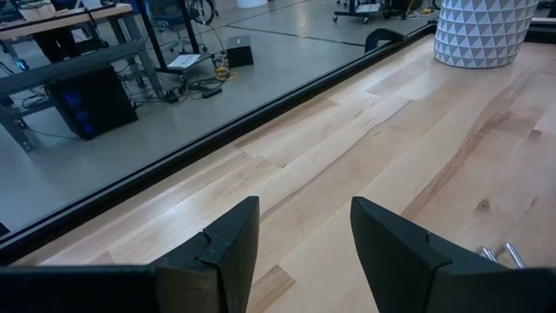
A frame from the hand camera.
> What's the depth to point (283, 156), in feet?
1.1 ft.
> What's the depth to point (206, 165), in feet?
1.1 ft.
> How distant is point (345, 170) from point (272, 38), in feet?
13.1 ft.
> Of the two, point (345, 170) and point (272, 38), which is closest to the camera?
Point (345, 170).
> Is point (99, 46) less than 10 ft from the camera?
Yes.
